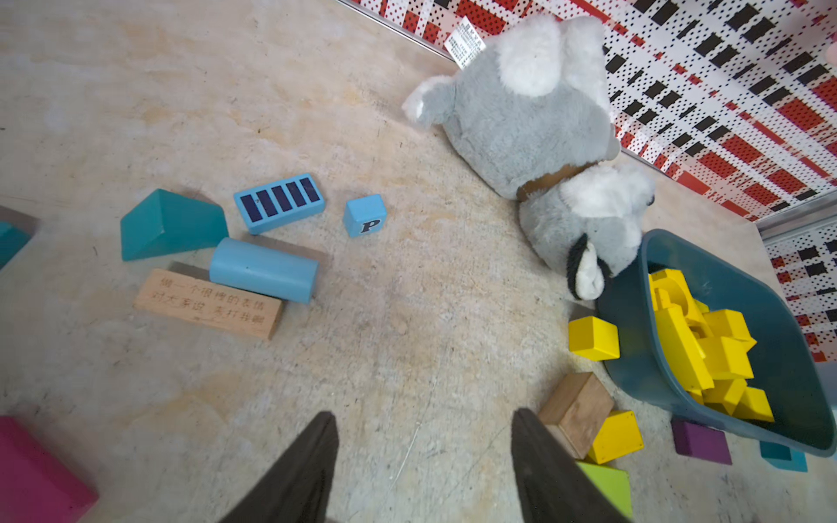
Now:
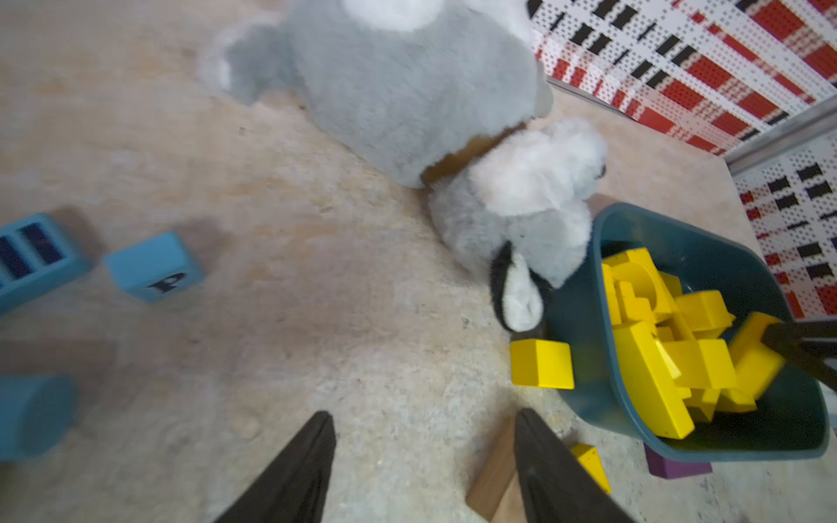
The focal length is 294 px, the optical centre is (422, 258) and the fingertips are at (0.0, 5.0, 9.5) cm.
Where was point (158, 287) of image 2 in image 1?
[364, 227]
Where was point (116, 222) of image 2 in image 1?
[334, 187]
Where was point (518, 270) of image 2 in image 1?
[590, 254]
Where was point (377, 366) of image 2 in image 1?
[477, 312]
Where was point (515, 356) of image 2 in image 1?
[572, 333]
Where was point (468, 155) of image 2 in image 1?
[560, 176]
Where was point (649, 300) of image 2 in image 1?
[681, 307]
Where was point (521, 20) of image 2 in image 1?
[604, 96]
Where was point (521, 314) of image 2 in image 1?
[588, 286]
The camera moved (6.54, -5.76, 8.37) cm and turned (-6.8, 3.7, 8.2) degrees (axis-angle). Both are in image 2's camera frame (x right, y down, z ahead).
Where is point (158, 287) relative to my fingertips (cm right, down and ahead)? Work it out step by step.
Match in image 1: (364, 227)
Lens distortion: small
Without the rotation = (364, 227) rotated by (6.8, -3.7, -8.2) degrees = (336, 201)
Shift in x = 336 - 158 = 178 px
Pixels from centre = 336 - 422 = -86 px
Depth = (focal length * move right - pixels from centre * move ahead) / shift = (294 * 6.54 - (-86) * 8.37) / 178 = (1922.76 - (-719.82)) / 178 = 2642.58 / 178 = 14.8 cm
Right of the camera = (x - centre x) * depth / focal length = (158 - 422) * 14.8 / 294 = -13.3 cm
Down from the camera = (y - centre y) * depth / focal length = (287 - 258) * 14.8 / 294 = 1.5 cm
From the fingertips = (right, down, depth) - fingertips = (-13.3, 1.5, 14.8) - (0.0, 5.0, 9.5) = (-13.3, -3.5, 5.3) cm
Would closing now pinch that exact spot? no
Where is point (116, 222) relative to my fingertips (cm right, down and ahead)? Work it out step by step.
Match in image 1: (334, 187)
Lens distortion: small
Without the rotation = (334, 187) rotated by (6.8, -3.7, -8.2) degrees = (297, 162)
Shift in x = 297 - 116 = 181 px
Pixels from centre = 297 - 422 = -125 px
Depth = (focal length * move right - pixels from centre * move ahead) / shift = (294 * 6.54 - (-125) * 8.37) / 181 = (1922.76 - (-1046.25)) / 181 = 2969.01 / 181 = 16.4 cm
Right of the camera = (x - centre x) * depth / focal length = (116 - 422) * 16.4 / 294 = -17.1 cm
Down from the camera = (y - centre y) * depth / focal length = (222 - 258) * 16.4 / 294 = -2.0 cm
From the fingertips = (right, down, depth) - fingertips = (-17.1, -2.0, 16.4) - (0.0, 5.0, 9.5) = (-17.1, -7.0, 6.9) cm
Would closing now pinch that exact spot? no
